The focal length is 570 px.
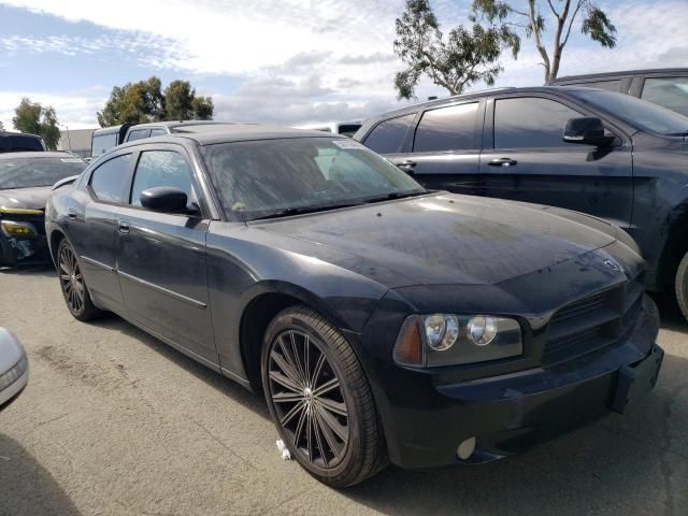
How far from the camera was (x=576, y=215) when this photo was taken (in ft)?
10.6

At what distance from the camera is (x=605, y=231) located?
2975 mm

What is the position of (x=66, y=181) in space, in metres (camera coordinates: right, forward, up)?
(-2.72, 5.55, 0.75)

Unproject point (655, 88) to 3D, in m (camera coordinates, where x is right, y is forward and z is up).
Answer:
(3.19, 5.82, 1.74)

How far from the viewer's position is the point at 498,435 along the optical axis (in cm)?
198

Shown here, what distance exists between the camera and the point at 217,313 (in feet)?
9.20

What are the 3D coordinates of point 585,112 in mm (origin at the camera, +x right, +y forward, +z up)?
(1839, 4324, 1110)

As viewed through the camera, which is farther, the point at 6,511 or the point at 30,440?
the point at 30,440

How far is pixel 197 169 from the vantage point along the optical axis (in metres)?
3.14

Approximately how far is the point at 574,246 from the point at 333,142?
5.93ft

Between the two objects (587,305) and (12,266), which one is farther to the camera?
(12,266)

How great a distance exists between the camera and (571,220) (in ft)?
9.84

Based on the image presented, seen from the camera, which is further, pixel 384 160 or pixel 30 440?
pixel 384 160

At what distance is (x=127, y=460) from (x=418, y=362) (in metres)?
1.59

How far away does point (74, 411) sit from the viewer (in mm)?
3221

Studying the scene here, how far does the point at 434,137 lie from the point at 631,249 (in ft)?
9.27

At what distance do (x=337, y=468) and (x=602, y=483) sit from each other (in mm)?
1072

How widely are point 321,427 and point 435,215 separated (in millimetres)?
1221

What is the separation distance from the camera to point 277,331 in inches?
97.7

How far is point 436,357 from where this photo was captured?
198cm

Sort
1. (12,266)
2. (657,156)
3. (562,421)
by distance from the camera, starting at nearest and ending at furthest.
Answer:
1. (562,421)
2. (657,156)
3. (12,266)

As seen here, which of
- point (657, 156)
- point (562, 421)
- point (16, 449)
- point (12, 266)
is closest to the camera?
point (562, 421)

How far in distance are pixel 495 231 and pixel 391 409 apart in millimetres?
1044
